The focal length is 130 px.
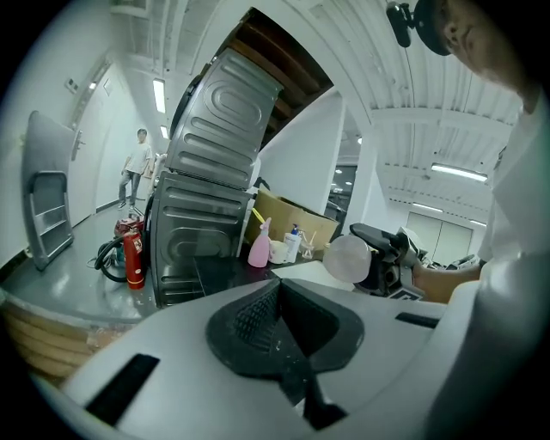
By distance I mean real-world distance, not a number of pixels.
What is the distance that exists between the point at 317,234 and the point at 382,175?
398.8 cm

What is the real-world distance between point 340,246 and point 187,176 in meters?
0.70

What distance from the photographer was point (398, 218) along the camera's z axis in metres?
4.67

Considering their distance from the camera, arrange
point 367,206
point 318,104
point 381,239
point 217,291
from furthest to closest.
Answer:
1. point 367,206
2. point 318,104
3. point 217,291
4. point 381,239

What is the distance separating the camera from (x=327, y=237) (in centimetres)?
104.9

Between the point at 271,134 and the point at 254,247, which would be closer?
the point at 254,247

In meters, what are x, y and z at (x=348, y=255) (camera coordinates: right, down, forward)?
(0.109, 0.057, 0.181)

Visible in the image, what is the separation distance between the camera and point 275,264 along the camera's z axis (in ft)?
1.99

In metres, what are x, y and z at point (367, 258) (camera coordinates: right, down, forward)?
(0.136, 0.060, 0.170)

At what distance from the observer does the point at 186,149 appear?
508 mm

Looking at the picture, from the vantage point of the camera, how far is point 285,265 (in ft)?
2.04

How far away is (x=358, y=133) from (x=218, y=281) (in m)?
5.87

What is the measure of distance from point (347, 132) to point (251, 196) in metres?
5.54

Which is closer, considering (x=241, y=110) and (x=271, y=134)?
(x=241, y=110)

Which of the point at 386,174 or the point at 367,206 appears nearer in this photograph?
the point at 367,206

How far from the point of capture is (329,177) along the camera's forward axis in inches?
51.47

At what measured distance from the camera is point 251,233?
3.688 ft

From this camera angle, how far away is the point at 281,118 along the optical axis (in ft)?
5.40

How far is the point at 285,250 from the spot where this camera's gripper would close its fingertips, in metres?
0.53

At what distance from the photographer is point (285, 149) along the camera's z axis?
181.0 centimetres

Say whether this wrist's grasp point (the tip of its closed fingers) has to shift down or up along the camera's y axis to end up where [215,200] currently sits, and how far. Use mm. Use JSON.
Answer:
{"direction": "up", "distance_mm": 154}

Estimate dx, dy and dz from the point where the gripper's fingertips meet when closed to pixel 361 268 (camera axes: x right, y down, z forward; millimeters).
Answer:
(120, 23, 61)

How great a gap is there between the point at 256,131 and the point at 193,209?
1.931ft

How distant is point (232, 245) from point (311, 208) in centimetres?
93.6

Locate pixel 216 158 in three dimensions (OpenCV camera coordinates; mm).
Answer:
(-321, -321, 618)

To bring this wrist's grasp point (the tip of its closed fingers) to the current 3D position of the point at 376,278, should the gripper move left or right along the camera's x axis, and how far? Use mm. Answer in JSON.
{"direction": "right", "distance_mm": 176}

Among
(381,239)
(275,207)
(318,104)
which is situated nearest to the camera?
(381,239)
